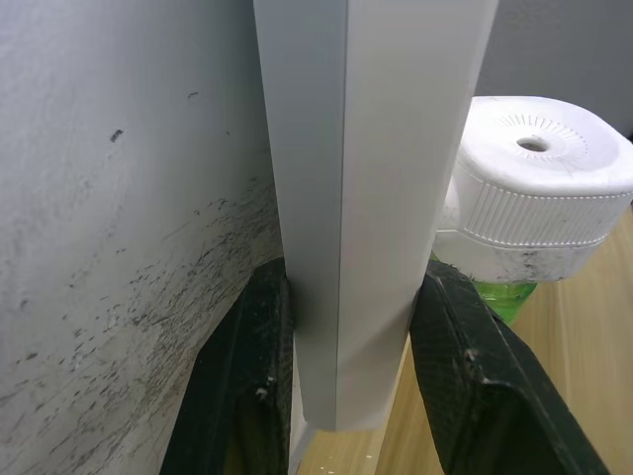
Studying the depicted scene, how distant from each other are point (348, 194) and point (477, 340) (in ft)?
0.10

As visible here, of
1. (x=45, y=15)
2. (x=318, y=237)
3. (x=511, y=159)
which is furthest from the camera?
(x=511, y=159)

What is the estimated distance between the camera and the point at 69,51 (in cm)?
5.4

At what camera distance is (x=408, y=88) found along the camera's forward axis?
55 millimetres

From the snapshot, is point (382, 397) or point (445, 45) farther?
point (382, 397)

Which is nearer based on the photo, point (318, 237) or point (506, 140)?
point (318, 237)

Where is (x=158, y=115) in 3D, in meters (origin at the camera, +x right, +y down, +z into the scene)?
(-0.028, -0.022, 0.070)

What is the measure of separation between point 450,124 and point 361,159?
1.4 cm

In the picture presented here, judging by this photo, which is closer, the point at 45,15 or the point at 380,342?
the point at 45,15

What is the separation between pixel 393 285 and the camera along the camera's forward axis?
3.01 inches

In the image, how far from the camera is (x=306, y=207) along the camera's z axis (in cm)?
6.8

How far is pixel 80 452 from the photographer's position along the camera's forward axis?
0.08 m

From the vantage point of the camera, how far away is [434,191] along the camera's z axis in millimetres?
64

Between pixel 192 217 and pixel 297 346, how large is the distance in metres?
0.04

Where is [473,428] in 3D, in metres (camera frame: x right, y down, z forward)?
(0.025, 0.031, 0.062)

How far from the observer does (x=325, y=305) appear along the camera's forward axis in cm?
8.1

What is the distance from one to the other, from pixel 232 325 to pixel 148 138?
0.121 ft

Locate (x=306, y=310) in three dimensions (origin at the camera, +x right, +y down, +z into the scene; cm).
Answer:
(-0.2, 1.6, 8.4)

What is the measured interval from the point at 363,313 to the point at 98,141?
5.8 centimetres

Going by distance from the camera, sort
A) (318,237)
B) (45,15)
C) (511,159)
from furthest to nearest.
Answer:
1. (511,159)
2. (318,237)
3. (45,15)

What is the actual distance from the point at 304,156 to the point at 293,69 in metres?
0.01

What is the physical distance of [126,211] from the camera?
0.231 feet

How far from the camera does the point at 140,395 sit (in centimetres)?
9.4
